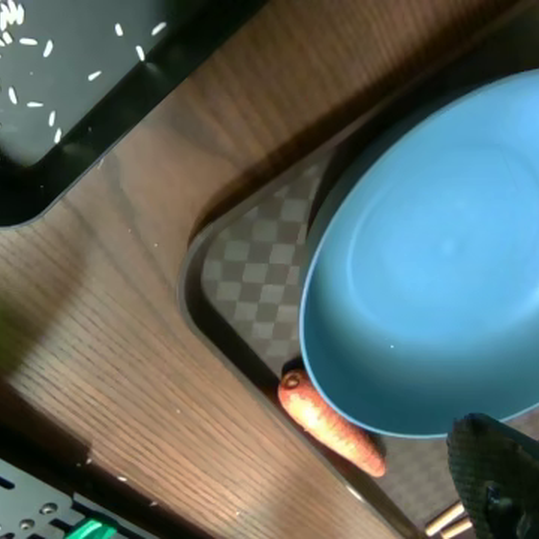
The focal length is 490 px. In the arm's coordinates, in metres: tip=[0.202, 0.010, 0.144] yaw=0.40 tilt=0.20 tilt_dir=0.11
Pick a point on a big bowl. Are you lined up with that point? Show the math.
Big bowl: pixel (482, 256)
Spot straight below the gripper: (151, 180)
Offset right in the picture ≈ 0.186 m
Offset up in the picture ≈ -0.053 m
Picture right, in the arm's axes = (cos(yaw), sin(yaw)) = (cos(0.40), sin(0.40)) = (0.921, 0.389)
Picture up, in the arm's axes = (-sin(yaw), cos(yaw)) = (-0.389, 0.921)
Move = offset right × picture right + offset up × picture up = 0.186 × (0.921, 0.389) + (-0.053) × (-0.389, 0.921) = (0.192, 0.024) m
Target = tip + move = (0.202, 0.010) + (0.192, 0.024) = (0.394, 0.034) m
Distance to move = √(0.192² + 0.024²) = 0.193 m
Lined up (within 0.02 m)? 0.193 ≥ 0.02, so no
